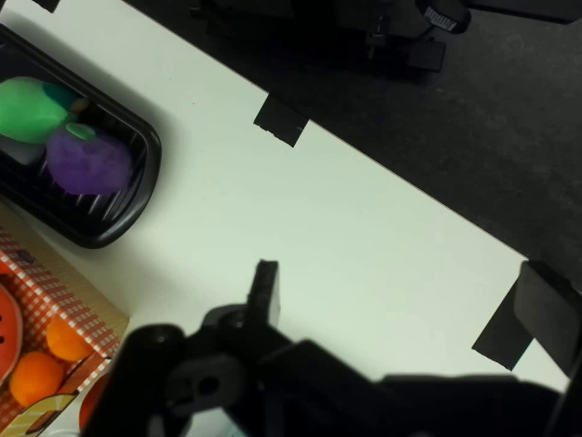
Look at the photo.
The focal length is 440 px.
Query: What's the depth to the spot at <325, 359> (m)? Just the number.
Result: 0.093
Query: What distance separates the spot at <401, 243> from the camera (m)? Just the number.
Result: 0.469
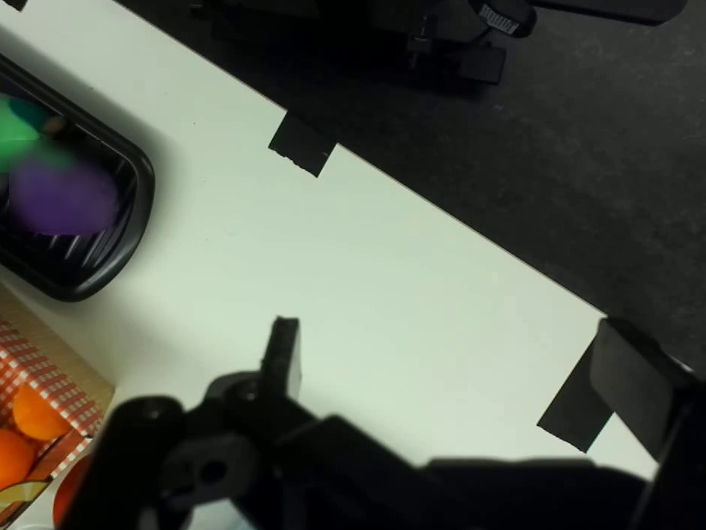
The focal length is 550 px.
Query: What's the depth to the spot at <37, 195> (m)? Just the number.
Result: 0.416
Query: What distance separates the spot at <508, 476> from the camera (m)? Just the number.
Result: 0.094
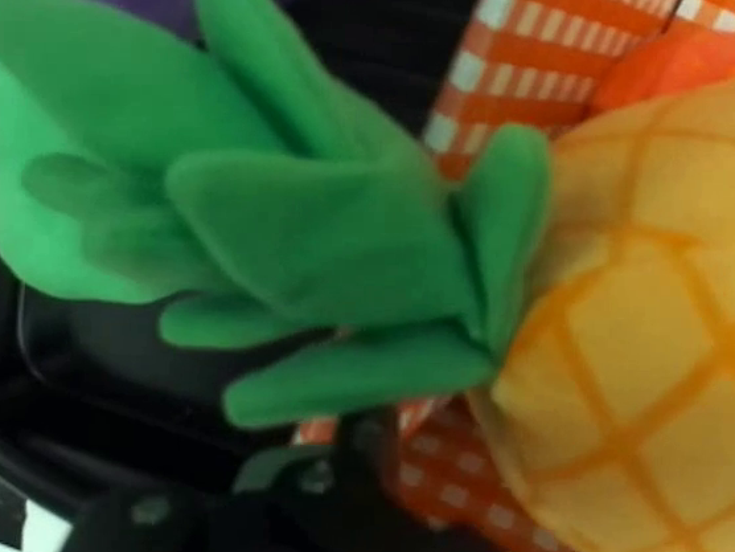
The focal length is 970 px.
Query: What's the depth to the spot at <592, 367> (m)? Just the number.
Result: 0.126
Query: What distance separates the spot at <378, 359> from the camera (m)? Just the number.
Result: 0.126
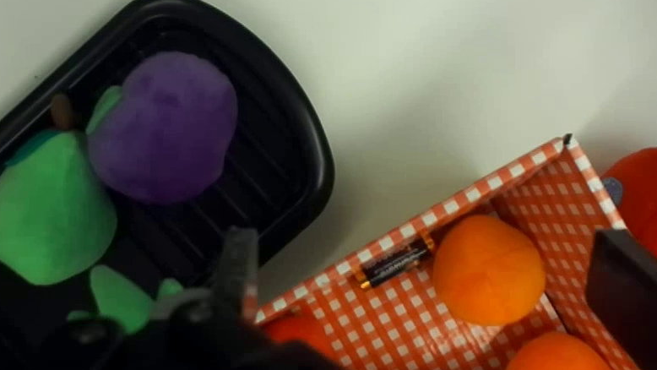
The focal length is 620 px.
Query: What's the depth to the spot at <577, 35> (m)? Just the number.
Result: 0.360
Query: What distance separates the spot at <559, 92> from the camera (m)? Just the number.
Result: 0.362
